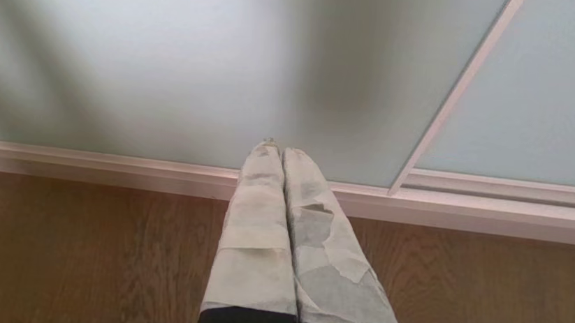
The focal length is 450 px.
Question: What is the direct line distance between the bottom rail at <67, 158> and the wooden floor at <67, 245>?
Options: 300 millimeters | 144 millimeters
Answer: 144 millimeters

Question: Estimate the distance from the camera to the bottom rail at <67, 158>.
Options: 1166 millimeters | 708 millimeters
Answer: 708 millimeters

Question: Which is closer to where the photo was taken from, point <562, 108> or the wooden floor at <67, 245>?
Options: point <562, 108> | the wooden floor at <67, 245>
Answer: point <562, 108>

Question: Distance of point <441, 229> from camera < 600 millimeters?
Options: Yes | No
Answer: No

